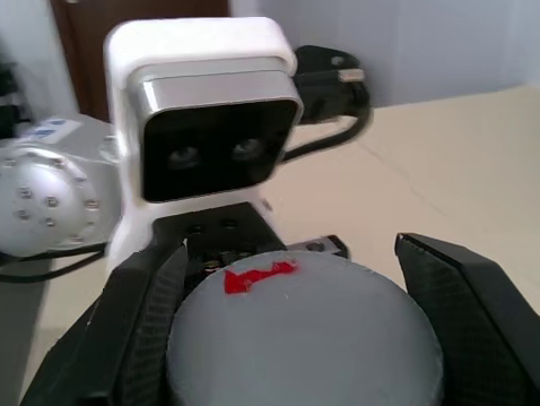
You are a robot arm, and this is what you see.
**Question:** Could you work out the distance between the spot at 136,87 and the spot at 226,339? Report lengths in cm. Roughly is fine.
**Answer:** The distance is about 7 centimetres.

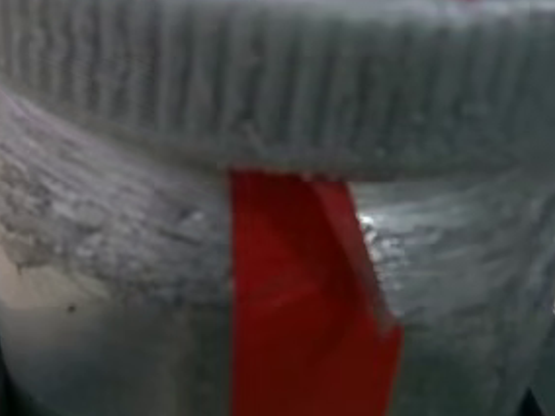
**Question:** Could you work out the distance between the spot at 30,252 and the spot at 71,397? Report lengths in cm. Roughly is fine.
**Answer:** The distance is about 1 centimetre.

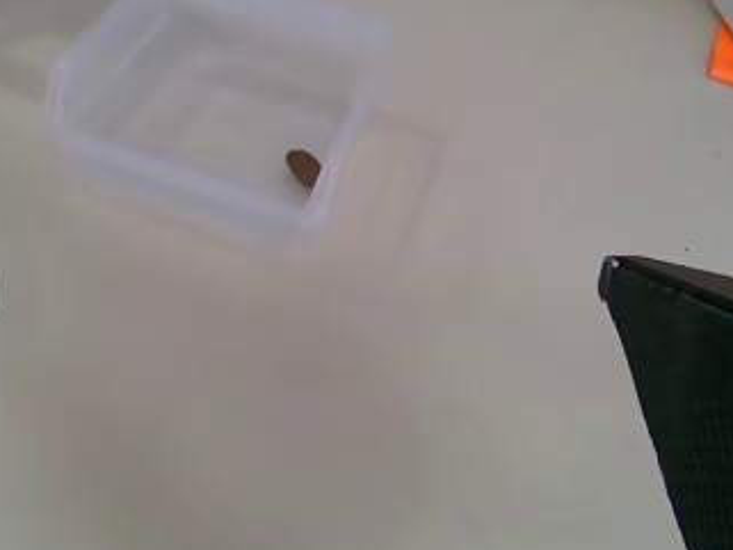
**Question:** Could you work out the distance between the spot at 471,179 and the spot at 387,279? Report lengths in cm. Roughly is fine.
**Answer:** The distance is about 7 centimetres.

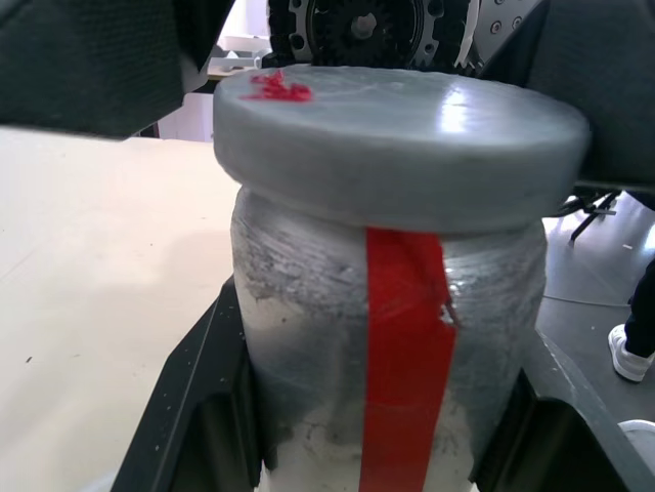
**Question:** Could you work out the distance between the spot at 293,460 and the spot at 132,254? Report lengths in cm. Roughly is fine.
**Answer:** The distance is about 33 centimetres.

